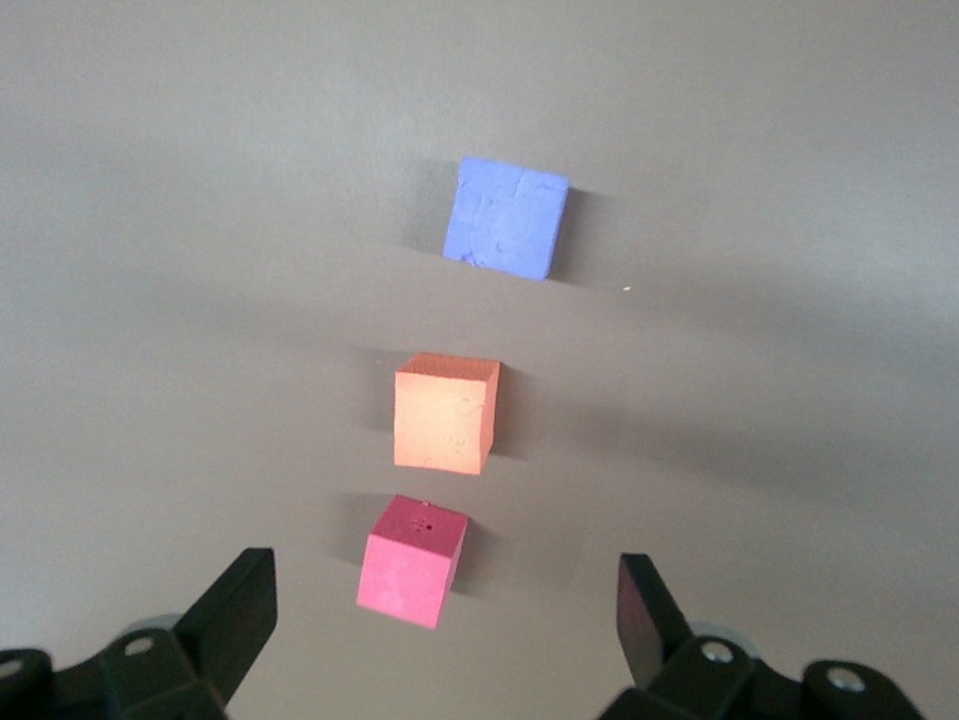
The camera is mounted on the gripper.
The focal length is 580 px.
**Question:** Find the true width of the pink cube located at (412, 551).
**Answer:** Roughly 64 millimeters.

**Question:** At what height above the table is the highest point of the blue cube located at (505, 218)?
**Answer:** Roughly 59 millimeters.

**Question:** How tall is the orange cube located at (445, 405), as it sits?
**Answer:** Roughly 60 millimeters.

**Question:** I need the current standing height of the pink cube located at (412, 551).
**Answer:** Roughly 58 millimeters.

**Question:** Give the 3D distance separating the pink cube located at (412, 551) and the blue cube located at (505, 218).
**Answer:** Roughly 227 millimeters.

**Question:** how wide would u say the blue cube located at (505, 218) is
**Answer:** Roughly 61 millimeters.

